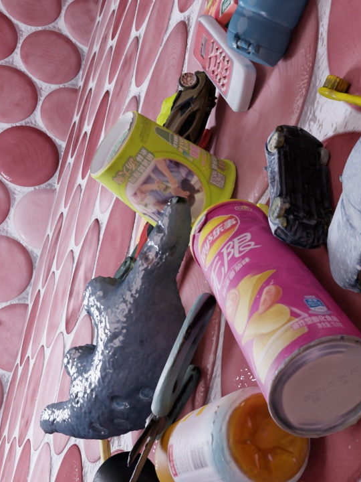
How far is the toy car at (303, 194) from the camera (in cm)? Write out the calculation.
Edges: (296, 126), (302, 248)
True span ~ 9.1 cm
Span in pixels = sqrt((302 - 296)**2 + (248 - 126)**2) = 122 px
Focal length ~ 610 px
Depth = focal length * true span / span in pixels = 610 * 9.1 / 122 = 45.5 cm
